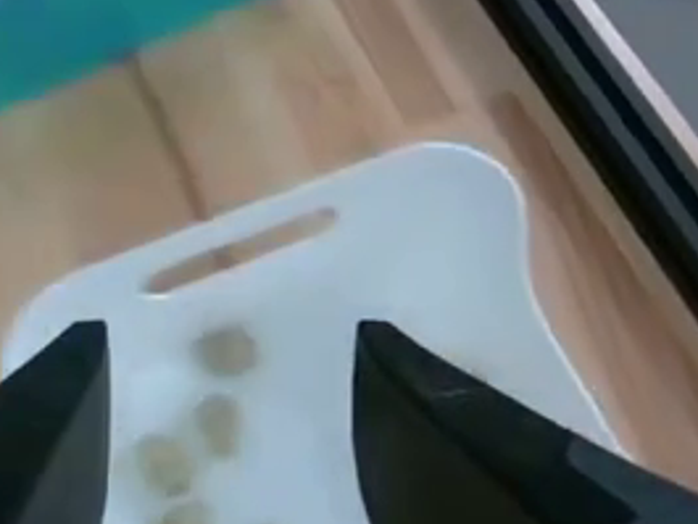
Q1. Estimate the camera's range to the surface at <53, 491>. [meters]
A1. The surface at <53, 491> sits about 0.068 m away.

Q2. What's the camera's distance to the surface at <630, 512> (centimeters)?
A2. I'd estimate 6.9 cm.

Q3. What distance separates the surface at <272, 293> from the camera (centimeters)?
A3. About 26.4 cm.

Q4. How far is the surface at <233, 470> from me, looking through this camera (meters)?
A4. Depth: 0.263 m.

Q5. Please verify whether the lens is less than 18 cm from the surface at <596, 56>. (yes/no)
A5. no

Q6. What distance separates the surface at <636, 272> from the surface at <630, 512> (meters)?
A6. My estimate is 0.257 m.

